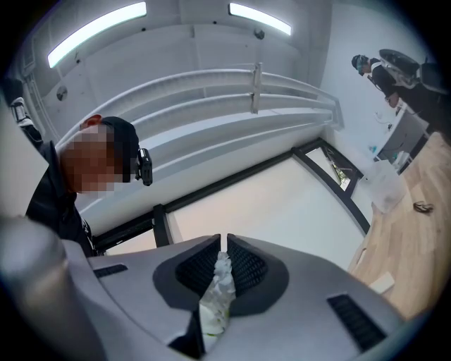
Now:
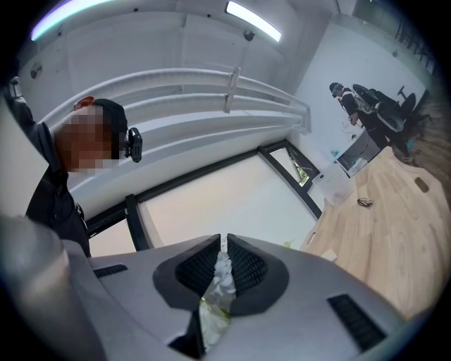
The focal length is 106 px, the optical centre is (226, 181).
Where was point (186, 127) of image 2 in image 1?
[213, 133]
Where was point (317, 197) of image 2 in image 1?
[363, 202]
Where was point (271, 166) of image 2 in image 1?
[309, 169]
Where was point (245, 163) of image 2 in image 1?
[279, 167]
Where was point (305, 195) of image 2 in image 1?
[349, 201]
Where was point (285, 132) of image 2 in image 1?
[318, 130]
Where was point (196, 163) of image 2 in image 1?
[226, 170]
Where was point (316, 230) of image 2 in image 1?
[367, 245]
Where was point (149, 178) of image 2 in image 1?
[177, 187]
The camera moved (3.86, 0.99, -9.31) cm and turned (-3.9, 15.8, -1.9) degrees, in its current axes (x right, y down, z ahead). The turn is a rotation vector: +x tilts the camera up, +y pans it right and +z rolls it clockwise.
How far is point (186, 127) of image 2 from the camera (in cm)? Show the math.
In image 1: (213, 133)
Lens distortion: too large to triangulate
Depth ≈ 85.0 cm
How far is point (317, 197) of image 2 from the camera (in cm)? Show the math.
In image 1: (363, 202)
Lens distortion: too large to triangulate
Depth ≈ 126.5 cm
